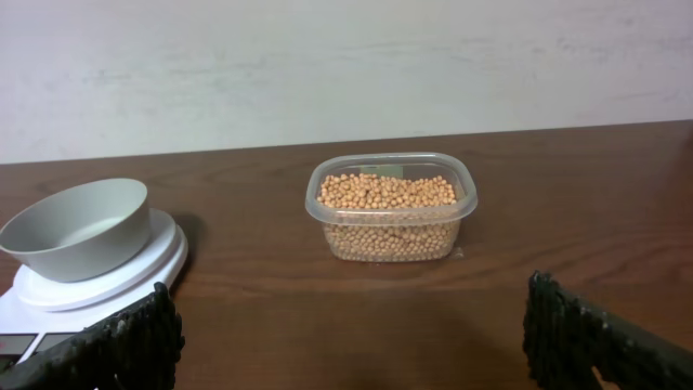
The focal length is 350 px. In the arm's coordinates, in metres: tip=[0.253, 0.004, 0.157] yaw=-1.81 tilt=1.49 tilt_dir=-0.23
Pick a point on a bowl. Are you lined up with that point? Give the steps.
Bowl: pixel (78, 244)
Spot straight below the gripper: below the image
Error right in the image: about -0.221 m
Error up in the image: about 0.157 m
Image right, in the arm's axes = (cos(yaw), sin(yaw)) = (cos(-1.81), sin(-1.81)) = (-0.237, -0.972)
Image up, in the arm's axes = (-sin(yaw), cos(yaw)) = (0.972, -0.237)
Move = error right * image right + error up * image up = -0.221 * (-0.237, -0.972) + 0.157 * (0.972, -0.237) = (0.205, 0.178) m
Target = tip + move = (0.253, 0.004) + (0.205, 0.178) = (0.458, 0.182) m
Length of the move = sqrt(0.205^2 + 0.178^2) = 0.271 m
Lined up (within 0.02 m)? 0.271 >= 0.02, so no
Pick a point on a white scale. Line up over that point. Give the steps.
White scale: pixel (49, 309)
Spot straight below the gripper: below the image
Error right in the image: about -0.264 m
Error up in the image: about 0.144 m
Image right, in the arm's axes = (cos(yaw), sin(yaw)) = (cos(-1.81), sin(-1.81)) = (-0.237, -0.972)
Image up, in the arm's axes = (-sin(yaw), cos(yaw)) = (0.972, -0.237)
Move = error right * image right + error up * image up = -0.264 * (-0.237, -0.972) + 0.144 * (0.972, -0.237) = (0.203, 0.222) m
Target = tip + move = (0.253, 0.004) + (0.203, 0.222) = (0.456, 0.226) m
Length of the move = sqrt(0.203^2 + 0.222^2) = 0.301 m
Lined up to begin with (within 0.02 m)? 0.301 >= 0.02, so no
